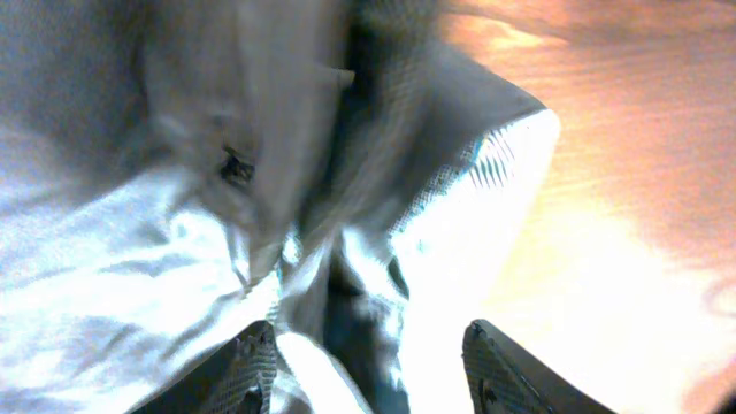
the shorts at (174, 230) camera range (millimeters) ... 178
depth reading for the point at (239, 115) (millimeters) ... 166
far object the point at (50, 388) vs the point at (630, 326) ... point at (630, 326)
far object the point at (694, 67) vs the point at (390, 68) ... point at (694, 67)
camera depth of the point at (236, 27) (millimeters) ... 152
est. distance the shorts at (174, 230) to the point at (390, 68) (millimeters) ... 126
